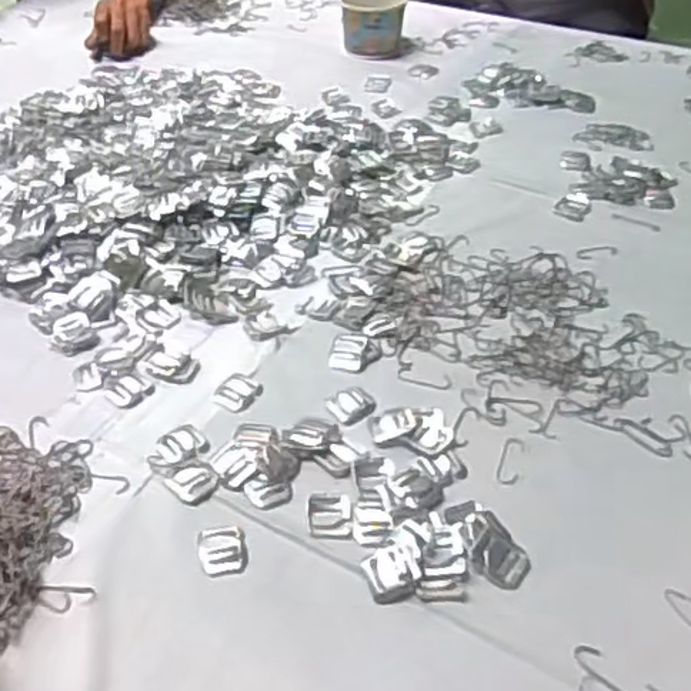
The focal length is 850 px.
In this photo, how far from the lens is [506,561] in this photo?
574 mm

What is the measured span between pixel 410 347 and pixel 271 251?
0.590ft

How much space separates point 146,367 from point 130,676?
26.7cm

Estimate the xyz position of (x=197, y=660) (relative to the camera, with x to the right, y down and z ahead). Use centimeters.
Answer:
(-9.0, 18.9, 52.4)

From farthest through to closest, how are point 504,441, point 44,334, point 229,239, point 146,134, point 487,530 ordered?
point 146,134 → point 229,239 → point 44,334 → point 504,441 → point 487,530

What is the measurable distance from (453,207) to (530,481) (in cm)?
35.7

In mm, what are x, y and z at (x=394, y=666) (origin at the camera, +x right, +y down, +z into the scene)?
(28, 188, 523)

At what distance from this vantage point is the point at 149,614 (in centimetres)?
54.4

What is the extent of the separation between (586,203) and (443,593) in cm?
49.3

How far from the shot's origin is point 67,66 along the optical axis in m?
1.19

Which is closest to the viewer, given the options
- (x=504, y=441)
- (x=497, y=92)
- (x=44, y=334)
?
(x=504, y=441)

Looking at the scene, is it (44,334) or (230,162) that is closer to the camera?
(44,334)

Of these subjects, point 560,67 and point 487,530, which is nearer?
point 487,530

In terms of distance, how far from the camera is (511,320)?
2.506 feet

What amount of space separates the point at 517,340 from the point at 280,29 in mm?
770

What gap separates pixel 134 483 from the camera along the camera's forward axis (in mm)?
621

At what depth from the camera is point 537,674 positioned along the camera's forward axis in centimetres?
52.3

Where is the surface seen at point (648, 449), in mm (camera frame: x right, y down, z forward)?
(222, 75, 657)

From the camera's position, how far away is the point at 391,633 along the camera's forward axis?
537 millimetres

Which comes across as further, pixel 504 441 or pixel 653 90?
pixel 653 90

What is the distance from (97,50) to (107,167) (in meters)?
0.37

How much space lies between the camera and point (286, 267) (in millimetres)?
808

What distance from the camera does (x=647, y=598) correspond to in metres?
0.57
